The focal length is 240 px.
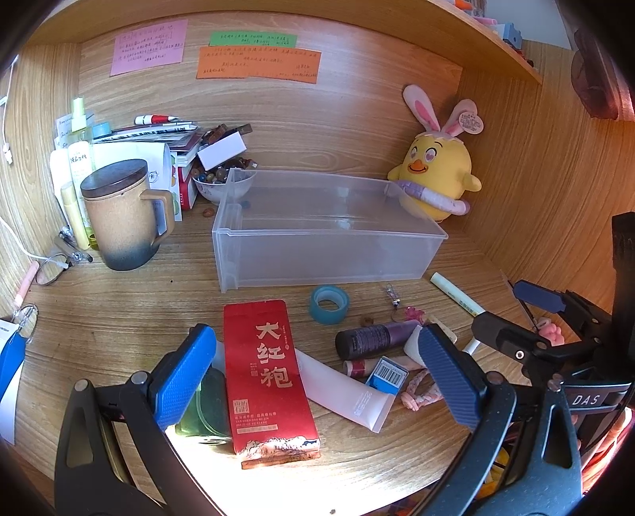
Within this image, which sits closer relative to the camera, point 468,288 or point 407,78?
point 468,288

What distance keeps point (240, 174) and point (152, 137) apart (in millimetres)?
139

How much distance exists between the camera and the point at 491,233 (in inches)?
14.81

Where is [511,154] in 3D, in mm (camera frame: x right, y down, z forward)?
(347, -183, 303)

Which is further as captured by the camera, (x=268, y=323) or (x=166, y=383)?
(x=268, y=323)

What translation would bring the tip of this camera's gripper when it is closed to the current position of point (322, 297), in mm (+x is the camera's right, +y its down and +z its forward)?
(5, 7, 116)

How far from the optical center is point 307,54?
1.012 ft

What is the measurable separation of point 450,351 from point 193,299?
0.231m

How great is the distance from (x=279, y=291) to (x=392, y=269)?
0.437ft

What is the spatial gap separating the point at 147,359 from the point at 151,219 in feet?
0.515

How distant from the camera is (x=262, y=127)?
38.1 centimetres

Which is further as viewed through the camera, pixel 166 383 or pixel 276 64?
pixel 276 64

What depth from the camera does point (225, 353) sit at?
0.165 metres

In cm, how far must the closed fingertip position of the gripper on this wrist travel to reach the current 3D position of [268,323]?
7.1

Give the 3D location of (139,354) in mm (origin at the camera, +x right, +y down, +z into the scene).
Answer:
(-159, 88, 162)

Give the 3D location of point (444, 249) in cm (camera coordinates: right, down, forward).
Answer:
(21.8, -1.2, 37.9)

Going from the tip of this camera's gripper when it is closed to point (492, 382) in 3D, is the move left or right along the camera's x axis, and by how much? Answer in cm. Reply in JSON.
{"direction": "right", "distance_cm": 5.9}

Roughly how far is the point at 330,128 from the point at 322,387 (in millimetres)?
420

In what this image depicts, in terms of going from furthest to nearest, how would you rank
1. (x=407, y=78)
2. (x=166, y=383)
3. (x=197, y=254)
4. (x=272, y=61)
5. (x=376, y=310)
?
1. (x=407, y=78)
2. (x=272, y=61)
3. (x=197, y=254)
4. (x=376, y=310)
5. (x=166, y=383)

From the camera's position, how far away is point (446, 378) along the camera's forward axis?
0.242ft

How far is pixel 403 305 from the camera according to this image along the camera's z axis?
0.867 feet

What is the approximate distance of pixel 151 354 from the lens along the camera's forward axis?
0.546 ft

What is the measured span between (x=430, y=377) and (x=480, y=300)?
168 millimetres

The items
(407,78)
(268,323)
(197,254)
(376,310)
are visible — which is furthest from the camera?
(407,78)

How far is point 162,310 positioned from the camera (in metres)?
0.206

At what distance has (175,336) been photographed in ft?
0.616

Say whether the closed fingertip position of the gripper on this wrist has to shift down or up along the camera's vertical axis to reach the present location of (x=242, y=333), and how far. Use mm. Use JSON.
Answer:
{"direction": "down", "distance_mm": 25}
